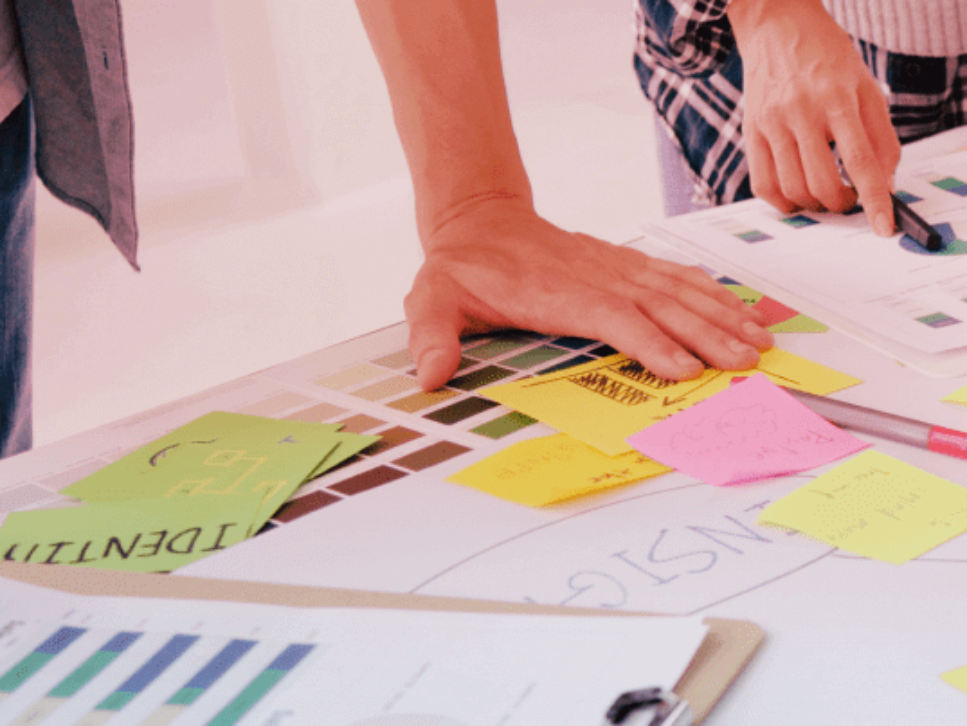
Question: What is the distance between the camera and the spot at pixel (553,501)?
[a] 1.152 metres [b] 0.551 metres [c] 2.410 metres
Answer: [b]

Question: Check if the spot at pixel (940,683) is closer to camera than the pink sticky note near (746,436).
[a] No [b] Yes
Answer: [b]

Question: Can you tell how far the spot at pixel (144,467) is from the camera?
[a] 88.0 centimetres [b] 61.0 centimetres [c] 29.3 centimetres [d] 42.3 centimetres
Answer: [b]

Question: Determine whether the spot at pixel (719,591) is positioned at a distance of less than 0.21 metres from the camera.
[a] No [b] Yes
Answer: [a]

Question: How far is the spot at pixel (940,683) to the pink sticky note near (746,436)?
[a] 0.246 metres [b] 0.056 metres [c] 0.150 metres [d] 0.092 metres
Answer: [c]

